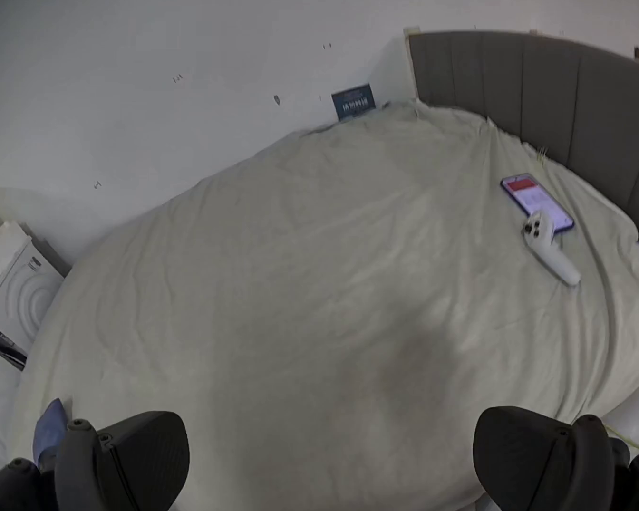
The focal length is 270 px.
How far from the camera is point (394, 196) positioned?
52.5 cm

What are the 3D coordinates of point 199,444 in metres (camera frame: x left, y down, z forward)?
(0.178, 0.265, 0.299)

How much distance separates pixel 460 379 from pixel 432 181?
15.63 inches

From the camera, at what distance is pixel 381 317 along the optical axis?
358mm

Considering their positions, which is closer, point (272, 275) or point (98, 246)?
point (272, 275)

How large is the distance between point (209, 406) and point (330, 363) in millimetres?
197

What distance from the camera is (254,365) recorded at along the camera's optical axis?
37.0 centimetres

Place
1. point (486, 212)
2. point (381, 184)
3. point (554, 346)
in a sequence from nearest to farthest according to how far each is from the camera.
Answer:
point (554, 346), point (486, 212), point (381, 184)

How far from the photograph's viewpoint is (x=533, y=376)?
0.23 m

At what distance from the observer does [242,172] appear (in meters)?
0.96

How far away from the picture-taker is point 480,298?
0.32m

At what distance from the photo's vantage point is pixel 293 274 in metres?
0.47

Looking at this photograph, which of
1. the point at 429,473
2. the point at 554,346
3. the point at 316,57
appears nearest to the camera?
the point at 429,473

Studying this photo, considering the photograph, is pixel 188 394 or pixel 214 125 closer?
pixel 188 394

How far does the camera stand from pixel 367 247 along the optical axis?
0.46 m

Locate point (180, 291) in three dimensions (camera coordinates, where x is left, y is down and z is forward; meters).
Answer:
(0.310, 0.075, 0.551)

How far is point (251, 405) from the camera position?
325mm

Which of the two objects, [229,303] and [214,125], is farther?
[214,125]

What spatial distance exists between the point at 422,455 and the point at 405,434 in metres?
0.03

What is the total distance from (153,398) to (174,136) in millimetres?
1072

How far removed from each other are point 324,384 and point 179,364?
273 millimetres

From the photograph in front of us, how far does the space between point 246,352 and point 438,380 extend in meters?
0.28

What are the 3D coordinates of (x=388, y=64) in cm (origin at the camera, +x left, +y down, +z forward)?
(-28.4, -84.1, 97.6)
